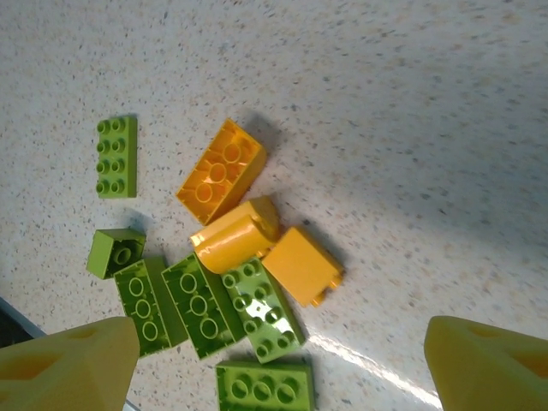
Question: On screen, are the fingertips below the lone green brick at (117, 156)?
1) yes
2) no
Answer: 1

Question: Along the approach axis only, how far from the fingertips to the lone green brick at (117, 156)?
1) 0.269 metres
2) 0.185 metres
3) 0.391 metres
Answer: 2

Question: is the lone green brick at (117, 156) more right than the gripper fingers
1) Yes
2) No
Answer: 2

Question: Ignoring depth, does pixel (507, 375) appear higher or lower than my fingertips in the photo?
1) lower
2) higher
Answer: 1

